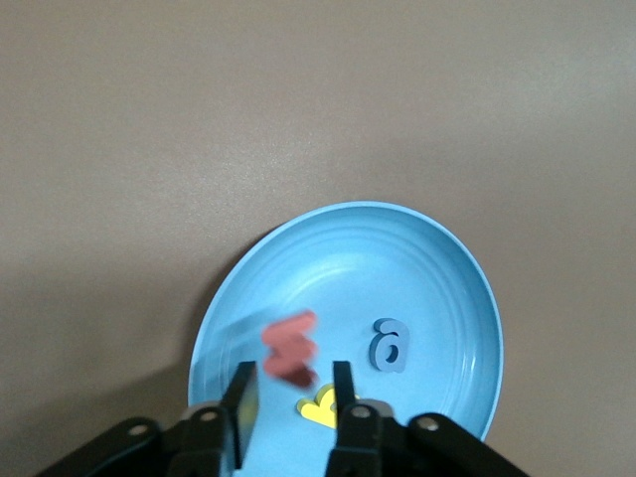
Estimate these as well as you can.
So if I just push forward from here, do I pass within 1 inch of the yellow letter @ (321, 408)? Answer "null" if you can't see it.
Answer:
No
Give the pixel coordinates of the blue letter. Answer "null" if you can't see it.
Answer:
(388, 346)
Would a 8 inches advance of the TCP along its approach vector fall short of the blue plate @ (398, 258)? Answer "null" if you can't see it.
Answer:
No
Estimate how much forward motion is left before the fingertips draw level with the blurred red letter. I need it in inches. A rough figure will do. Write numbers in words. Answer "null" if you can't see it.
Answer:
Two inches
